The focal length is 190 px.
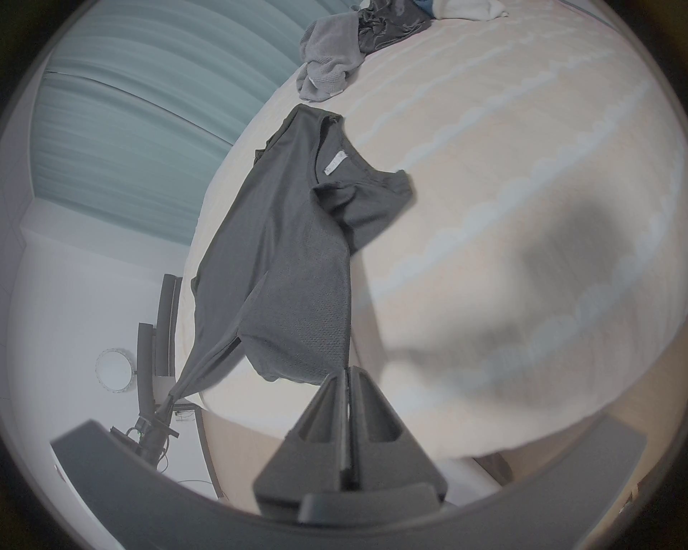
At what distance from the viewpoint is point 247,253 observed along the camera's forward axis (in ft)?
0.877

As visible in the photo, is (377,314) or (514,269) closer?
(514,269)

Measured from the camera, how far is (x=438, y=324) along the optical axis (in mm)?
99

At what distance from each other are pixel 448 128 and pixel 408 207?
8.2 centimetres

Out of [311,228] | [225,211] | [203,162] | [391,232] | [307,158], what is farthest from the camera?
[203,162]

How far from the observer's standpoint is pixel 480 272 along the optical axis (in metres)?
0.089

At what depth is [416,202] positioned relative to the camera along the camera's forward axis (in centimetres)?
12.4

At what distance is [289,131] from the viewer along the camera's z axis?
29.7cm

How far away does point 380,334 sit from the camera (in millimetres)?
120

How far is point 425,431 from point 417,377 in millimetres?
36

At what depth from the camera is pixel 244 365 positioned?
23.1 centimetres

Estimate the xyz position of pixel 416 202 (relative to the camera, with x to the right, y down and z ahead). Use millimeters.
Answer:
(53, -53, 124)

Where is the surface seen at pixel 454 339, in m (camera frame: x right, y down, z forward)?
(0.062, 0.036, 0.092)

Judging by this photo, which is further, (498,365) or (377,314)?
(377,314)

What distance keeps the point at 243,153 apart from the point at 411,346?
0.824 metres

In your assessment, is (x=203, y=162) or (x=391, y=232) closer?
(x=391, y=232)

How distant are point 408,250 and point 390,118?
0.502ft

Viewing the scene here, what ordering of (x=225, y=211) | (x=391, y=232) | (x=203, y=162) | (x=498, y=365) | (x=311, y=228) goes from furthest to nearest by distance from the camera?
1. (x=203, y=162)
2. (x=225, y=211)
3. (x=311, y=228)
4. (x=391, y=232)
5. (x=498, y=365)

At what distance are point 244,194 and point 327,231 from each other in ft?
1.010

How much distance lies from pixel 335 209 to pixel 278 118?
1.676ft

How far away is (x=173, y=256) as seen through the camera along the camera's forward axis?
1883 mm

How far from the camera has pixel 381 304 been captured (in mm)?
125

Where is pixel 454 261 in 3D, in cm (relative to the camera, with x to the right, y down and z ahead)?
(6.6, -0.8, 10.0)
